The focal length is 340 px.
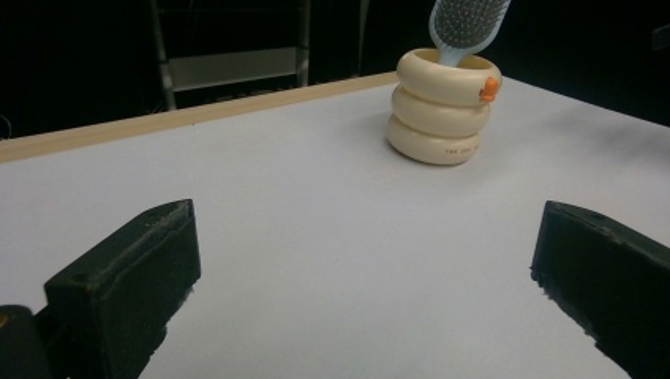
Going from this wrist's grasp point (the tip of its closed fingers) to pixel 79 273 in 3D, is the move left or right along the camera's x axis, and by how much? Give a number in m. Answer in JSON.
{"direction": "left", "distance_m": 0.051}

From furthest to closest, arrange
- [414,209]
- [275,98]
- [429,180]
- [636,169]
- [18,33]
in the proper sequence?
1. [18,33]
2. [275,98]
3. [636,169]
4. [429,180]
5. [414,209]

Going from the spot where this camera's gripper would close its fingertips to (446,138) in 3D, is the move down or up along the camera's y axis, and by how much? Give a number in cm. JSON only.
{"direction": "up", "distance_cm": 5.6}

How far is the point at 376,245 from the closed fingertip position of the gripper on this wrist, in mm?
147

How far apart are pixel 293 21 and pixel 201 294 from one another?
1.862 metres

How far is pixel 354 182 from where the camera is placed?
321mm

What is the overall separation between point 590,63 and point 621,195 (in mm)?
434

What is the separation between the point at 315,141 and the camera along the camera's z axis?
382 mm

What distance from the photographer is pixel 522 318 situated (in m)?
0.212

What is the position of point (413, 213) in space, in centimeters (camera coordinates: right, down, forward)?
(6.7, 2.1, 28.9)

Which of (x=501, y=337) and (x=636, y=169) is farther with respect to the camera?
(x=636, y=169)

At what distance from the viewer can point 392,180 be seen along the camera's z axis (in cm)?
32.9

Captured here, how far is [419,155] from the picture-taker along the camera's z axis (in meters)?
0.349

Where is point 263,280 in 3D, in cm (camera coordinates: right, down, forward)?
(-4.4, 5.8, 21.6)

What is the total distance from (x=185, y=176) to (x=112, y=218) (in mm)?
70

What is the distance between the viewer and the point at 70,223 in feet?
0.781

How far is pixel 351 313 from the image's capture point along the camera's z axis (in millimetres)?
203

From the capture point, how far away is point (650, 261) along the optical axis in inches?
2.42

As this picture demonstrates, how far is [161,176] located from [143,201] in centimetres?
3.6

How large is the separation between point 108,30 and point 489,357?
4.621 ft

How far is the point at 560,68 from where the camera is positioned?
69.5cm

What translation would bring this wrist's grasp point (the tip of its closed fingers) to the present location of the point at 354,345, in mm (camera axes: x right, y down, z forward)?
(1, 79, 74)

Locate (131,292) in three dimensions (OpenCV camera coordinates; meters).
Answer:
(-0.036, 0.019, 0.060)

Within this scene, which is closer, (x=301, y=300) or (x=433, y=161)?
(x=301, y=300)

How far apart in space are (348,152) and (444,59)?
0.454 ft

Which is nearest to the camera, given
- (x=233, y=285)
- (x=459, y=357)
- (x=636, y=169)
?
(x=459, y=357)

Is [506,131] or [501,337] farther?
[506,131]
